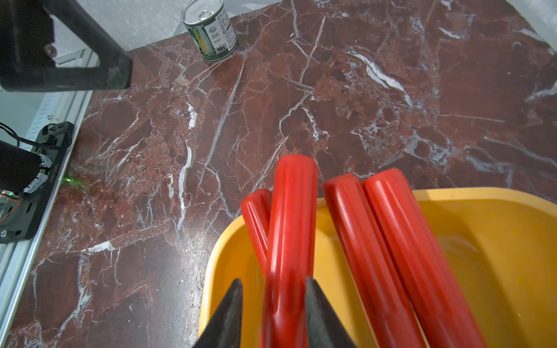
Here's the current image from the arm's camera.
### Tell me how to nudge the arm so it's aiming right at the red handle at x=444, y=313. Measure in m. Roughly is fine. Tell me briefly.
That's 0.09 m right and 0.02 m down.

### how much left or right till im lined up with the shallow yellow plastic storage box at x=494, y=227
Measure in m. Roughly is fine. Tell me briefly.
About 0.16 m right, I think.

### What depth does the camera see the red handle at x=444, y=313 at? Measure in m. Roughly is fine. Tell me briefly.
The red handle at x=444, y=313 sits about 0.10 m away.

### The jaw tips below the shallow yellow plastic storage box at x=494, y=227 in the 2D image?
Yes.

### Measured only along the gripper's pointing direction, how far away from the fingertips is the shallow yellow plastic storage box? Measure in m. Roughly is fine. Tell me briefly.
0.05 m forward.

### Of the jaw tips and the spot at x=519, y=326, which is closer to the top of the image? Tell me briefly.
The jaw tips are closer to the top edge than the spot at x=519, y=326.

